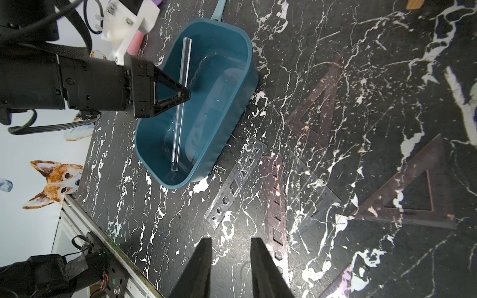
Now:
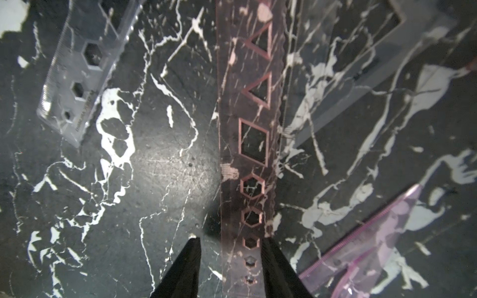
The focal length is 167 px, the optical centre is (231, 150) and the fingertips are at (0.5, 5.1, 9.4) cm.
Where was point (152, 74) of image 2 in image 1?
[242, 207]
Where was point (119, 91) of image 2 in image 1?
[231, 212]
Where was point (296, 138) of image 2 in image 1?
[293, 236]
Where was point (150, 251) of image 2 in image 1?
[235, 283]
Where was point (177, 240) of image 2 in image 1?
[247, 279]
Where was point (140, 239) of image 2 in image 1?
[231, 275]
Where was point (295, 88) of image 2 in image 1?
[290, 217]
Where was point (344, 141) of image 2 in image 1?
[313, 240]
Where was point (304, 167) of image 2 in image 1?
[299, 249]
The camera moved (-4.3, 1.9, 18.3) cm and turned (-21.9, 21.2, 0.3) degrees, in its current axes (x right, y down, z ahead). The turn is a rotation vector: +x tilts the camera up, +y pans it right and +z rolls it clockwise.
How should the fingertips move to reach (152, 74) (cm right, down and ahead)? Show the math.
In image 1: (242, 207)
Lens distortion: small, but non-square pixels can throw off triangulation
Estimated depth ≈ 9.0 cm
Right of the camera ≈ -4.3 cm
Down from the camera ≈ -3.9 cm
Offset = (right, down, depth) − fingertips = (-4.3, -3.9, 9.0) − (0.5, 5.1, 9.4) = (-4.8, -9.0, -0.4) cm
Would closing now pinch that exact spot? no
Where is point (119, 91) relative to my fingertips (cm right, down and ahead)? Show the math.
In image 1: (231, 212)
Lens distortion: small, but non-square pixels can throw off triangulation
Estimated depth ≈ 9.4 cm
Right of the camera = (x − centre x) × depth ÷ focal length = (119 − 231) × 9.4 ÷ 167 = -6.3 cm
Down from the camera = (y − centre y) × depth ÷ focal length = (91 − 150) × 9.4 ÷ 167 = -3.3 cm
Offset = (right, down, depth) − fingertips = (-6.3, -3.3, 9.4) − (0.5, 5.1, 9.4) = (-6.8, -8.4, 0.0) cm
Would closing now pinch that exact spot? no
